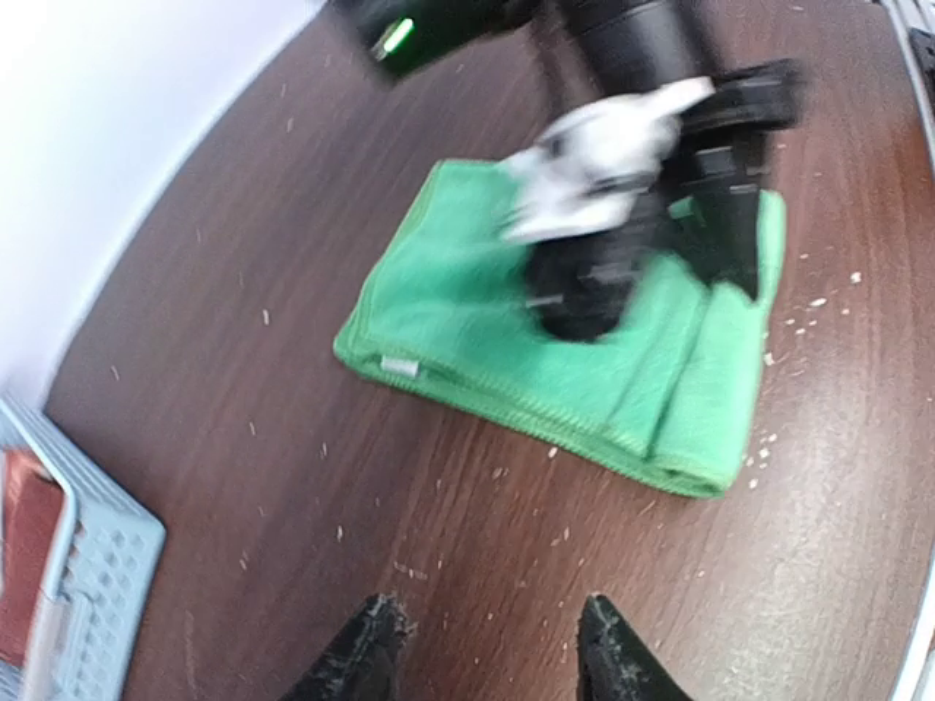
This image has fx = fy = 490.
Question: So is the green towel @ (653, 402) left of the fingers, or right of them?
Answer: right

Question: Report fingertip-to-basket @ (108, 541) range.
Answer: 26.1 cm

Question: Determine if the end effector, advanced 4.5 cm along its pointing direction, would still be short of the green towel.
Answer: yes

